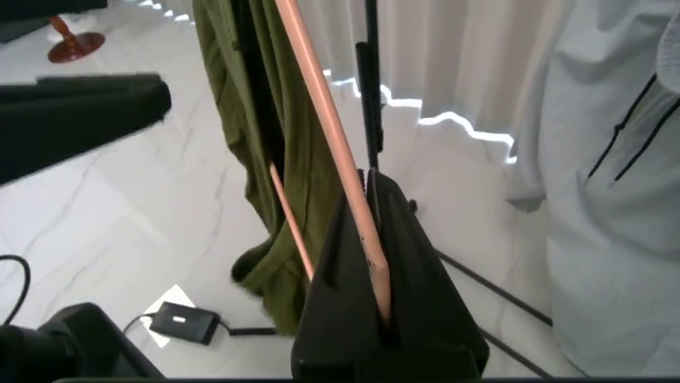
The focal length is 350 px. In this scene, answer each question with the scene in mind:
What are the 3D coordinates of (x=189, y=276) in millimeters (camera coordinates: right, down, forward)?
(-538, 309, 1234)

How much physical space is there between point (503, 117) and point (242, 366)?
4.327ft

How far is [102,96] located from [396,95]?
1.59 meters

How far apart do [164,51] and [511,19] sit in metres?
2.13

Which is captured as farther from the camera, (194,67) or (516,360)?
(194,67)

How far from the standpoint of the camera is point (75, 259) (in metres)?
1.33

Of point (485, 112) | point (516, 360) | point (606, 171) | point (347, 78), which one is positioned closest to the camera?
point (606, 171)

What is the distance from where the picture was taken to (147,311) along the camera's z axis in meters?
1.17

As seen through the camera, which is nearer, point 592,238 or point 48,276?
point 592,238

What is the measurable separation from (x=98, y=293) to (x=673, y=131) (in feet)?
5.12

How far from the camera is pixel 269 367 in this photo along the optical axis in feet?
3.35

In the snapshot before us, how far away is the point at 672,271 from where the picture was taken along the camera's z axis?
394 mm

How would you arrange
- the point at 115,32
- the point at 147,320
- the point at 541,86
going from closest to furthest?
the point at 541,86, the point at 147,320, the point at 115,32

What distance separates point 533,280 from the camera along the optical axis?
1082mm

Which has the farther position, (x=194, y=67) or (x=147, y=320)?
(x=194, y=67)

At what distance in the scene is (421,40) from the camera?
1393mm

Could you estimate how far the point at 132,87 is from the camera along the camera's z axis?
8.74 inches

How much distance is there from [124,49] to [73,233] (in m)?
1.56

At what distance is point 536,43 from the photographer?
1.11 m

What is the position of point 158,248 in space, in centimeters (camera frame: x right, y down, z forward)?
(-69.6, 22.3, 132.0)

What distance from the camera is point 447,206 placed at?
4.243 ft

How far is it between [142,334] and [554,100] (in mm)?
1306

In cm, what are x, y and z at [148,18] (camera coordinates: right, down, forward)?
(-147.6, -133.3, 263.1)
